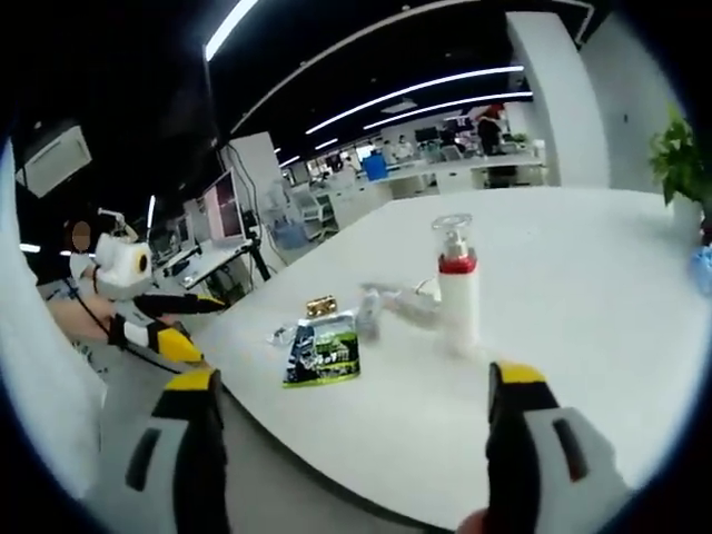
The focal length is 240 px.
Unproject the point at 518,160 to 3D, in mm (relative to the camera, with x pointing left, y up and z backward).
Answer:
(-1725, 1100, -1808)

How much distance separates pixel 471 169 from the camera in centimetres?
198.5

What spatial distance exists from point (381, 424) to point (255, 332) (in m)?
0.343

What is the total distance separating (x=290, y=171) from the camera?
543.7 centimetres

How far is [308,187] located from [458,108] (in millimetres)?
4362

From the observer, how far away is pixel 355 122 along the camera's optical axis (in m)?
5.199

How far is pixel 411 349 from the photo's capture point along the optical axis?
29.1 centimetres

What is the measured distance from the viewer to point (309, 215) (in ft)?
12.000

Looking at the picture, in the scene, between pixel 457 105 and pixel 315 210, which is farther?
pixel 457 105

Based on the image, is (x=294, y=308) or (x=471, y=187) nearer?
(x=294, y=308)

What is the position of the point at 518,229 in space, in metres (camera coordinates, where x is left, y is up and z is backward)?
(-0.427, 0.093, -0.490)

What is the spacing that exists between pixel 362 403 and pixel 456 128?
5216 mm

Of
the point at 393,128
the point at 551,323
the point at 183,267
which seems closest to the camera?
the point at 551,323

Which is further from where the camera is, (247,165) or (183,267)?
(247,165)

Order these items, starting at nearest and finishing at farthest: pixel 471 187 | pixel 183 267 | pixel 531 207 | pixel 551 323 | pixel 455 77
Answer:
pixel 551 323 → pixel 531 207 → pixel 183 267 → pixel 471 187 → pixel 455 77

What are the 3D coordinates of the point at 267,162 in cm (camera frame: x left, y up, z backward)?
(191.0, 227.3, -455.8)

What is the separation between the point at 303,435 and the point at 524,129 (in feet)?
20.742

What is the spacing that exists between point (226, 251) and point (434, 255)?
637mm

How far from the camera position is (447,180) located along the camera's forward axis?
2164 mm

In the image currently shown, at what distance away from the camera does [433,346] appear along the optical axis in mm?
282

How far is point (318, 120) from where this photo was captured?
15.922ft

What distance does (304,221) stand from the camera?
3746 millimetres

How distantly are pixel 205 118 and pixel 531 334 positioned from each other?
0.810 m
